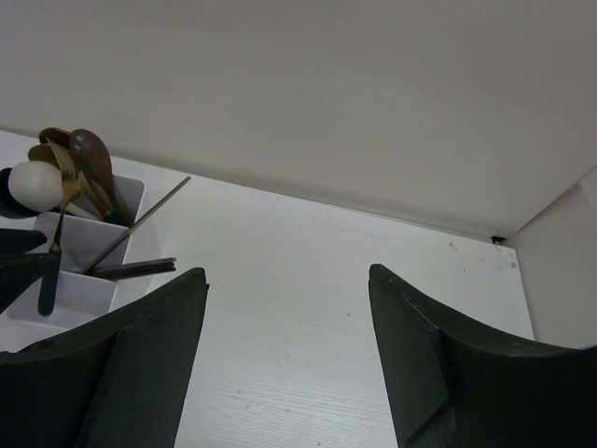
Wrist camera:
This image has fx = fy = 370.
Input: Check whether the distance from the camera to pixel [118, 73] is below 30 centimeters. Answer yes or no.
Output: no
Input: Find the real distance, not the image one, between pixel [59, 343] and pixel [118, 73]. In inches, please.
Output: 18.5 inches
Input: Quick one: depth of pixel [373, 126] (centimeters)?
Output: 46.9 centimeters
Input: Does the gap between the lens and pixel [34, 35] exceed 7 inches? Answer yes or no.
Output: yes
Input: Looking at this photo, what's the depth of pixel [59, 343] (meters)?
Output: 0.075 meters
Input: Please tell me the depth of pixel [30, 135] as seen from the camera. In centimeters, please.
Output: 56.3 centimeters
